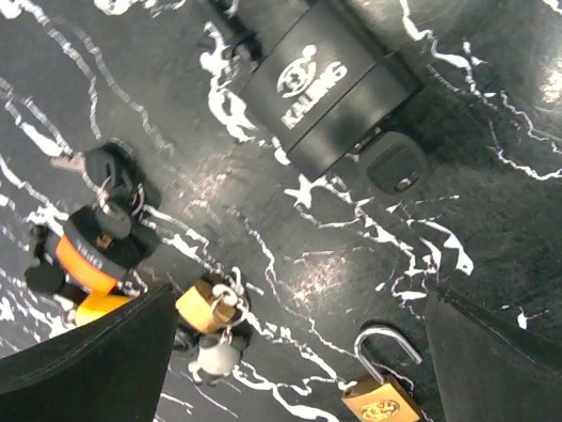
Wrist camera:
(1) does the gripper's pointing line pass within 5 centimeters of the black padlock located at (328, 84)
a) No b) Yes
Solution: b
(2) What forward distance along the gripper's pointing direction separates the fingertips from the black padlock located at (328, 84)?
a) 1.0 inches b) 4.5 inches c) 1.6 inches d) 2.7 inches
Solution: d
